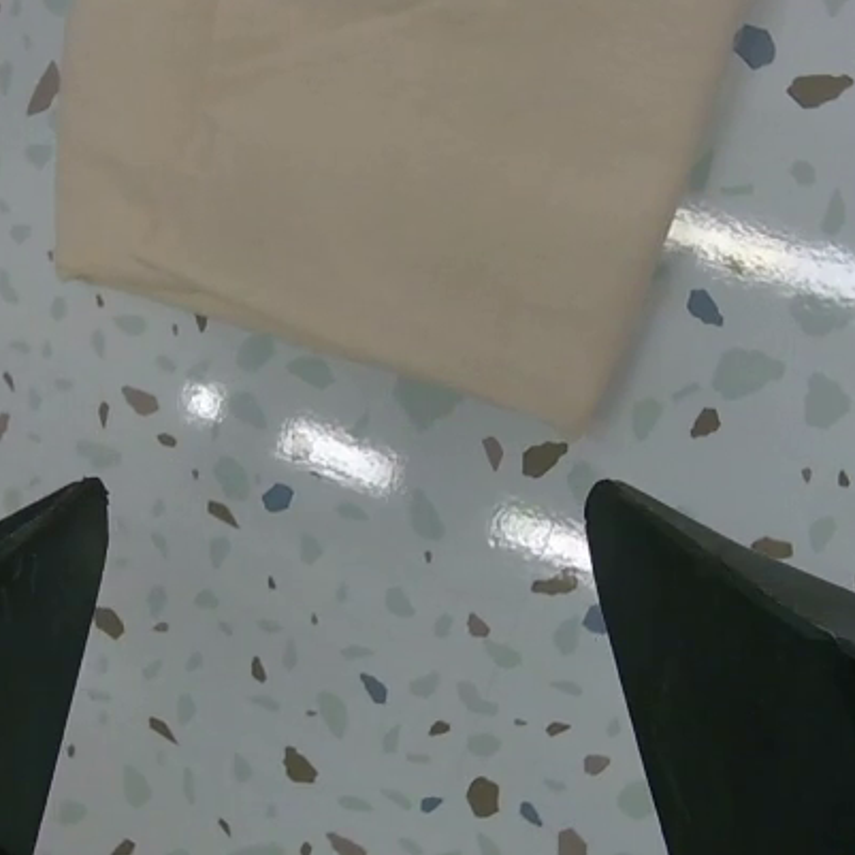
In 3D, how far are the fingertips from the kit at (399, 107)? (Unit: centimeters)
About 19.9 cm from the kit at (399, 107).

